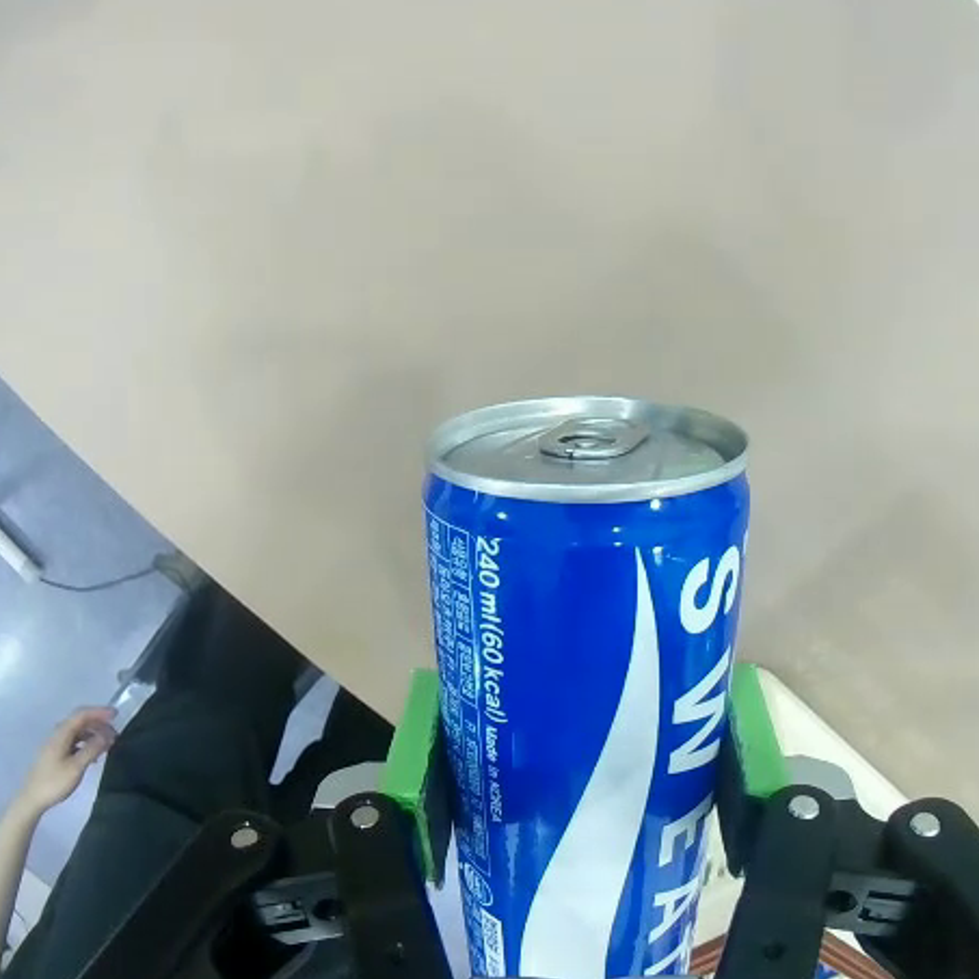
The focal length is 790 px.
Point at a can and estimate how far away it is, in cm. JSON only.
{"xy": [588, 517], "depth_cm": 10.1}
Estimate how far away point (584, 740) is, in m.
0.11
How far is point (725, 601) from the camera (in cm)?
11.3
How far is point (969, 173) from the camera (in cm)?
34.7
